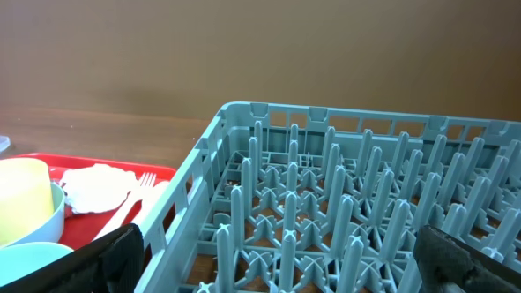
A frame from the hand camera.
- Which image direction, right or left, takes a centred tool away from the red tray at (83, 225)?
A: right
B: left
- A
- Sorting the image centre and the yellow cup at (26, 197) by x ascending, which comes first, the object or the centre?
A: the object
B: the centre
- A
